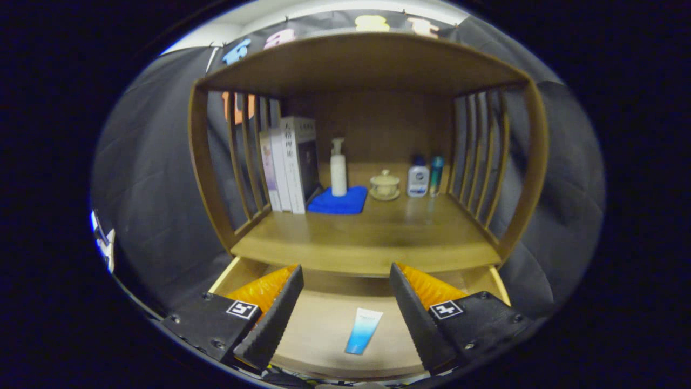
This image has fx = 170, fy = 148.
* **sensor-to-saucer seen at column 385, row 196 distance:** 471 mm
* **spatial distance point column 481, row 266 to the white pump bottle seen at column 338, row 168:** 436 mm
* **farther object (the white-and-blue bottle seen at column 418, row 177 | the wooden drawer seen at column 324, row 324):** the white-and-blue bottle
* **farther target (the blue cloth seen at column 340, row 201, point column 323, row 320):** the blue cloth seen at column 340, row 201
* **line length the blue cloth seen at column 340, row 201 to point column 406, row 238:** 211 mm
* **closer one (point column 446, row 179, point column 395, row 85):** point column 395, row 85
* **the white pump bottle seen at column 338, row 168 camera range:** 480 mm
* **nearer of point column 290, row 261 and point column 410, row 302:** point column 410, row 302
